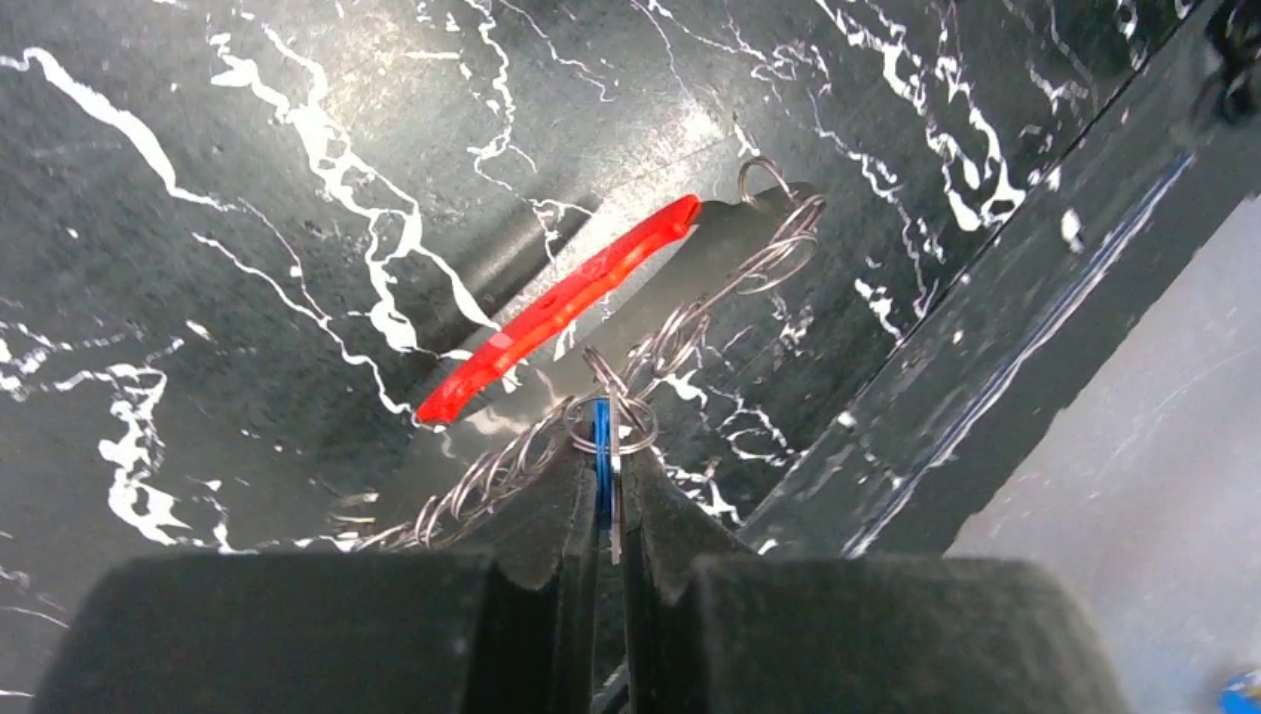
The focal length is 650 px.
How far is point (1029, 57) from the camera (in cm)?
30.9
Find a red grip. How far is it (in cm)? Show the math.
Position in the image: (601, 274)
Edge pixels: (418, 420), (698, 199)
Span in pixels = sqrt((698 - 418)^2 + (420 - 199)^2) = 357 px
Real span: about 14.2 cm
Distance from the camera = focal length * real span / span in pixels = 650 * 14.2 / 357 = 25.9 cm
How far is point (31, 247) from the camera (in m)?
0.197
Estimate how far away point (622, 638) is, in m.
0.304
